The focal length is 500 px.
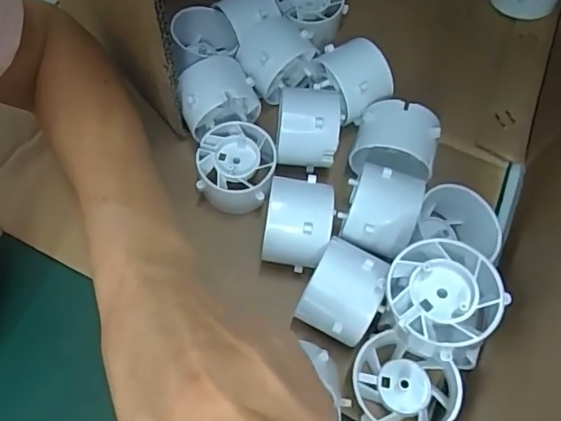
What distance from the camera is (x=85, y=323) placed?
32.1cm

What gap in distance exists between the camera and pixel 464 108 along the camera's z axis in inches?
14.77

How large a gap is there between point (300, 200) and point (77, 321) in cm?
16.7

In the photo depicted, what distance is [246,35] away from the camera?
325 millimetres

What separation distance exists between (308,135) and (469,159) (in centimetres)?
11.7

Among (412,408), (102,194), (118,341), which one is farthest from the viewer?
(412,408)

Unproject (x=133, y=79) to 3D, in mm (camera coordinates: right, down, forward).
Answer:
(-101, -90, 329)

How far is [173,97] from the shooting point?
29.1 cm

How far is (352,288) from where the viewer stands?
26.5 centimetres

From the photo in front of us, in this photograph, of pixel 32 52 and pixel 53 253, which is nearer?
pixel 32 52

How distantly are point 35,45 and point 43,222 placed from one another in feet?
0.374

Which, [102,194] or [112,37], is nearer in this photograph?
[102,194]

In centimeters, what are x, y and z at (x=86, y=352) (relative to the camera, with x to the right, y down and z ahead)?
(-12.6, 9.2, 32.1)

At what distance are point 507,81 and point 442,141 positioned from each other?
0.073m

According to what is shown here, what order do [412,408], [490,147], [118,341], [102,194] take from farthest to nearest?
[490,147] → [412,408] → [102,194] → [118,341]

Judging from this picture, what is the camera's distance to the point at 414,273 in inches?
9.60

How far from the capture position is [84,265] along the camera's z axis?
310 mm

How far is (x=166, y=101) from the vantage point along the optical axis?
29.8 cm

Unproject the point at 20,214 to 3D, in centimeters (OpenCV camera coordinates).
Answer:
(-17.4, 0.3, 32.0)

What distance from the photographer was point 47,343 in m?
0.321

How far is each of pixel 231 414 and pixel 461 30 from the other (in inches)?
14.03

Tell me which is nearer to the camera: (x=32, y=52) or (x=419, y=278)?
(x=419, y=278)

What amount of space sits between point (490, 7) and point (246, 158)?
23.5cm
